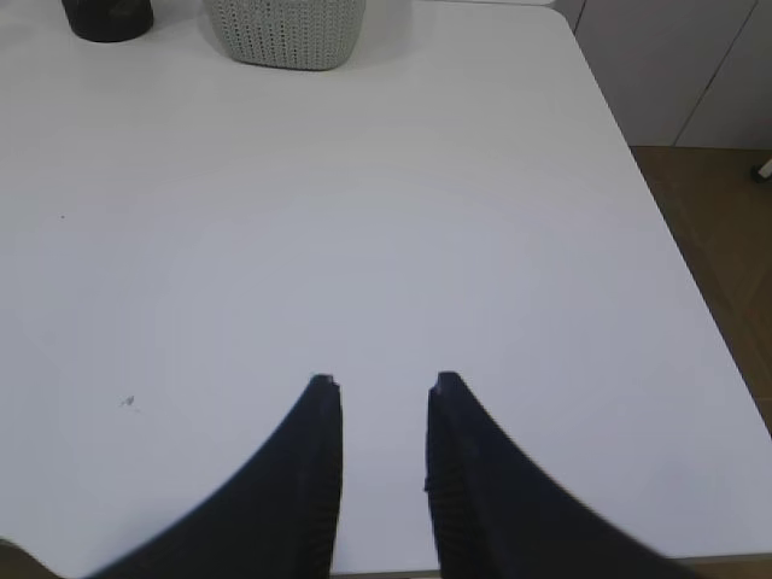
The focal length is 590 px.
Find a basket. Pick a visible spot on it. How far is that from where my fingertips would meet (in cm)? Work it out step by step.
Where the fingertips would meet: pixel (382, 390), depth ≈ 12.1 cm
Basket: pixel (306, 35), depth ≈ 53.4 cm
Ahead = object depth - fingertip depth = 53.4 - 12.1 = 41.3 cm
Right of the fingertips ≈ -7.2 cm
Down from the fingertips ≈ -23.3 cm
Straight-line distance = sqrt(ahead^2 + right^2 + down^2) = sqrt(41.3^2 + (-7.2)^2 + (-23.3)^2) = 48.0 cm
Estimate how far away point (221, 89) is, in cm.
54.2
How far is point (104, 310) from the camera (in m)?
0.385
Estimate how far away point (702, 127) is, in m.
1.608
